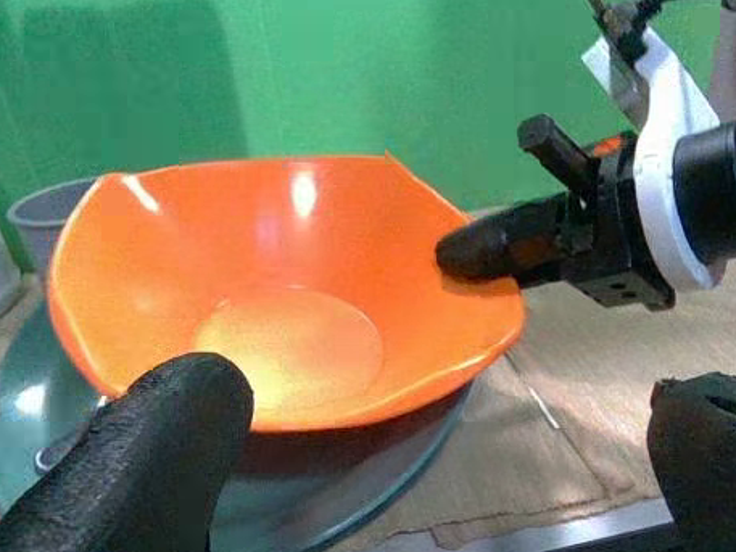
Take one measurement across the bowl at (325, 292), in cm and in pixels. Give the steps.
Actual span: about 18.2 cm
Edge pixels: (49, 306), (514, 284)
Span in pixels = sqrt((514 - 49)^2 + (306 - 284)^2) = 466 px
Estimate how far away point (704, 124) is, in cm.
23.9
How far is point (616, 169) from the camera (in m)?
0.229
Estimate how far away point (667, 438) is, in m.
0.095
